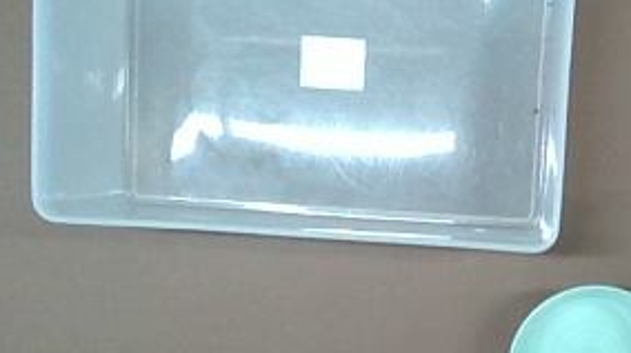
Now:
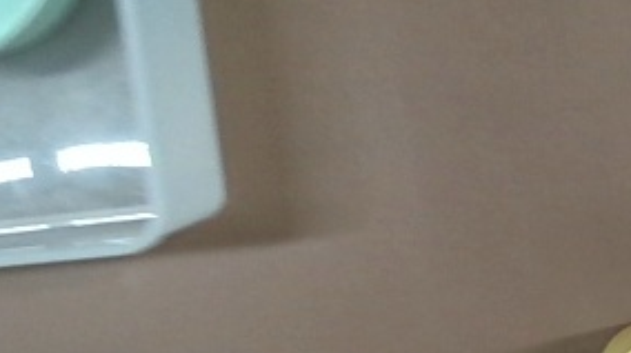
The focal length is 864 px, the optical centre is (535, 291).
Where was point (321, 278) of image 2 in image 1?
[593, 283]
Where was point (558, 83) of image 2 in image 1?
out of view
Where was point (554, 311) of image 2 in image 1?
out of view
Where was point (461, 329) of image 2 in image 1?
out of view
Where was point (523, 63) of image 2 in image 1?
out of view
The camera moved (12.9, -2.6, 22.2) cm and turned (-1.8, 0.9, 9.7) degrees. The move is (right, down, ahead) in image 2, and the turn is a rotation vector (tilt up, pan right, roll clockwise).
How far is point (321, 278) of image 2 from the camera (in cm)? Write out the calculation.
In image 1: (593, 283)
Lens distortion: small
Without the rotation = (593, 283) rotated by (1.8, -0.9, -9.7) degrees = (575, 247)
Shift in x = 575 − 321 = 254 px
Pixels from centre = 575 − 535 = 40 px
Depth = (focal length × move right − pixels from centre × move ahead) / shift = (864 × 12.9 − 40 × 22.2) / 254 = (11145.6 − 888) / 254 = 10257.6 / 254 = 40.4 cm
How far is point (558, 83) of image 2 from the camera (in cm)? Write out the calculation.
In image 1: out of view, so can't triangulate
Depth by eye ≈ 39.5 cm
